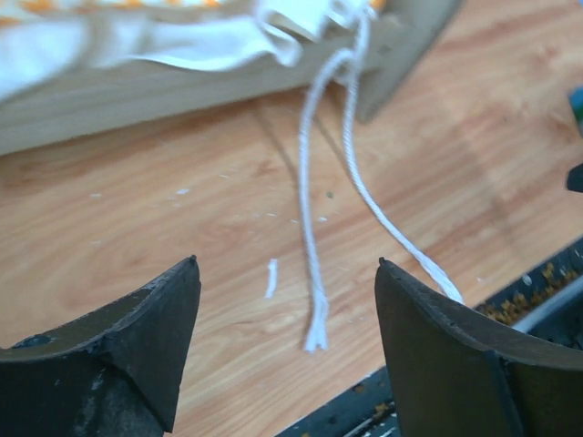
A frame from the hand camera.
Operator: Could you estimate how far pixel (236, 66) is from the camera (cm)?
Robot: About 23.0 cm
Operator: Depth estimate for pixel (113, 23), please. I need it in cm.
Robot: About 22.2 cm
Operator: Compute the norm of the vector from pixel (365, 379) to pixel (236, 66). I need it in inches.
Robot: About 10.6 in
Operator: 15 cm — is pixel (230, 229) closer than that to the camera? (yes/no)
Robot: No
